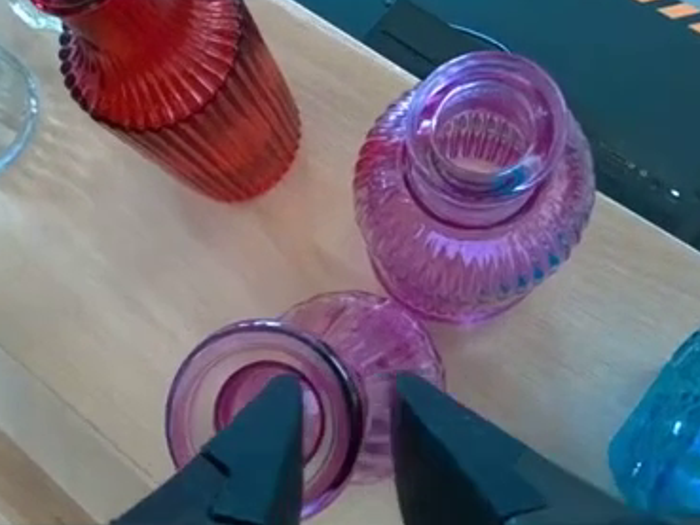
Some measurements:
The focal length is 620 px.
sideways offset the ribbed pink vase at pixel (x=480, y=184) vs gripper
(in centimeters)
3.2 centimeters right.
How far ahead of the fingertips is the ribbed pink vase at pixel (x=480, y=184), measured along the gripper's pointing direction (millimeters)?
40 millimeters.
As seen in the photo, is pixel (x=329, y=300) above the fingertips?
Yes.
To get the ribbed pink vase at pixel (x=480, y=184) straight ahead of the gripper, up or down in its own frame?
Up.
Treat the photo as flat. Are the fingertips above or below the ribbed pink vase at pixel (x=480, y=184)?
Below.
